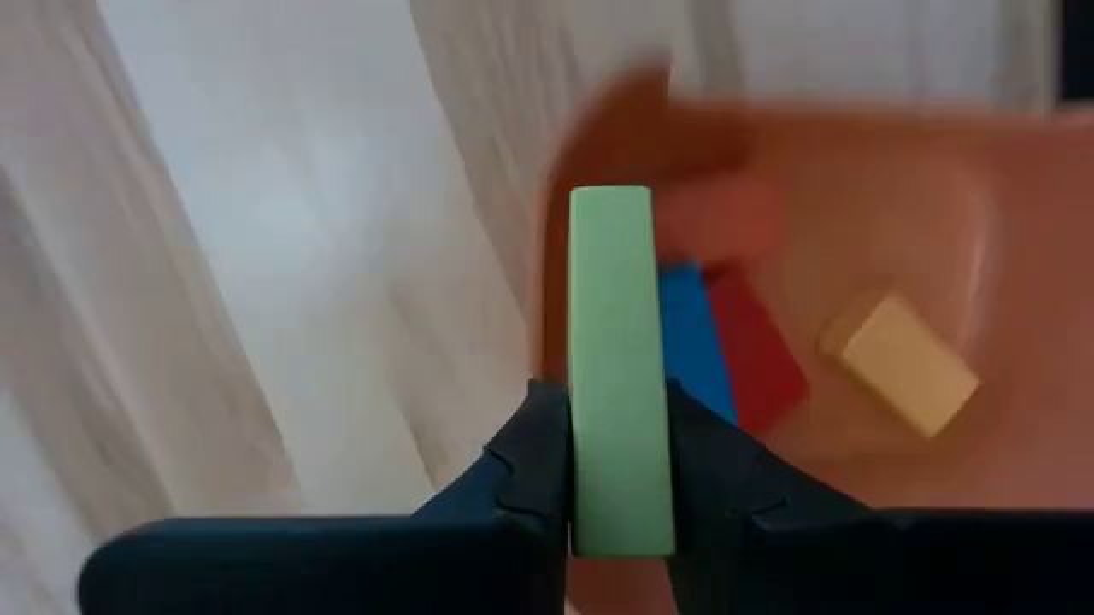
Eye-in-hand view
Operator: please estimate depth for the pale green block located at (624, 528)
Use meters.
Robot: I'd estimate 0.075 m.
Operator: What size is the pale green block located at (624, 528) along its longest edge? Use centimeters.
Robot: I make the pale green block located at (624, 528) about 5.6 cm.
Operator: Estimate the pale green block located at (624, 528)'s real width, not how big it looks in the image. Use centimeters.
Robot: Just about 1.4 cm.
